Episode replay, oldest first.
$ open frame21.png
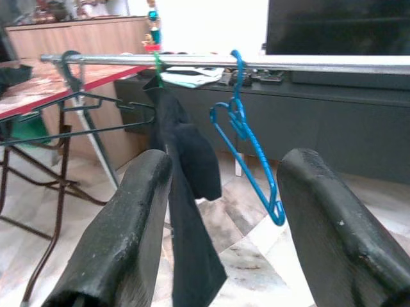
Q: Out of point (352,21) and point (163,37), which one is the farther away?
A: point (163,37)
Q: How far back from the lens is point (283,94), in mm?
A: 976 millimeters
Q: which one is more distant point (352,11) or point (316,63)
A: point (352,11)
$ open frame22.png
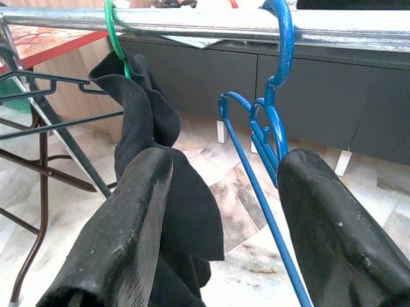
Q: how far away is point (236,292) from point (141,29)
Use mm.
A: 777 millimeters
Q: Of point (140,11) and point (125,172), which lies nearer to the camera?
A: point (125,172)
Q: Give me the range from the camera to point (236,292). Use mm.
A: 754 millimeters
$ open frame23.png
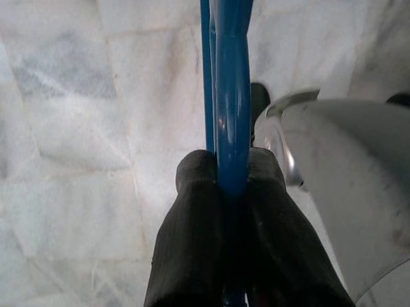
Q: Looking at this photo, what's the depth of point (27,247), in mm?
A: 733 millimeters
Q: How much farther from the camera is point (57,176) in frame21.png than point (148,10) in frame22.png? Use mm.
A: 669 millimeters
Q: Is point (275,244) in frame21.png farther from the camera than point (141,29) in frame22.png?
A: yes
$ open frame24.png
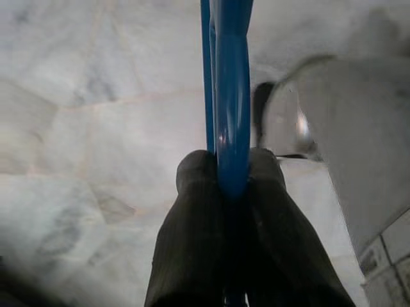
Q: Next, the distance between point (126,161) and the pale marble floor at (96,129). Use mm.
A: 106 millimeters
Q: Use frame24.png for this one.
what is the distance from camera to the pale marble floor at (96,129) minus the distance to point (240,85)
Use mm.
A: 558 millimeters
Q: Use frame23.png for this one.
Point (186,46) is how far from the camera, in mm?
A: 540 millimeters
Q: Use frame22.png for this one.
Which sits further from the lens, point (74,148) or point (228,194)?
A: point (228,194)
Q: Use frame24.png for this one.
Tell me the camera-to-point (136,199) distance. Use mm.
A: 675 millimeters
